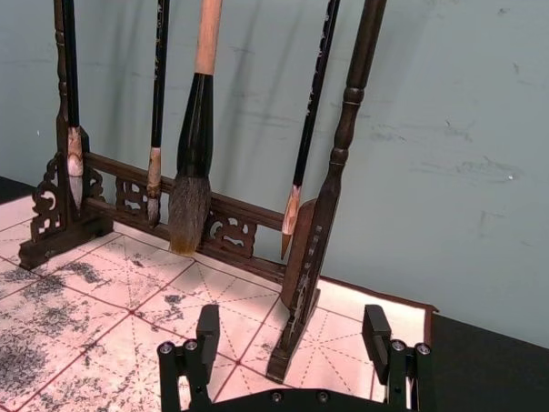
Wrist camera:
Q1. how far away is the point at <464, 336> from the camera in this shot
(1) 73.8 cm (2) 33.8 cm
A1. (2) 33.8 cm

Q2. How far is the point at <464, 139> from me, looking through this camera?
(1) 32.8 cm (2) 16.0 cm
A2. (1) 32.8 cm

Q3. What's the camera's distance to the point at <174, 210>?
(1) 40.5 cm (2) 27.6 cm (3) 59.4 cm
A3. (2) 27.6 cm

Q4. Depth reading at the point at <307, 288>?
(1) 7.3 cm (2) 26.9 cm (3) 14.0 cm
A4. (2) 26.9 cm

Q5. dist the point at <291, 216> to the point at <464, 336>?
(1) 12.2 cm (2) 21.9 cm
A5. (2) 21.9 cm

